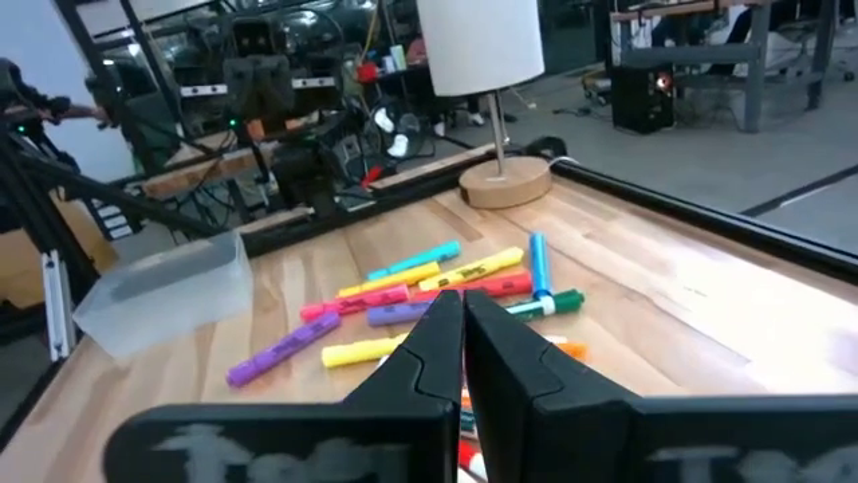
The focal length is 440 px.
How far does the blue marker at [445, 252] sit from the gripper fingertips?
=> 42.1 centimeters
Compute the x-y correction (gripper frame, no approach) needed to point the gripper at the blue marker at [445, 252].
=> right 1.3 centimeters, then down 14.4 centimeters
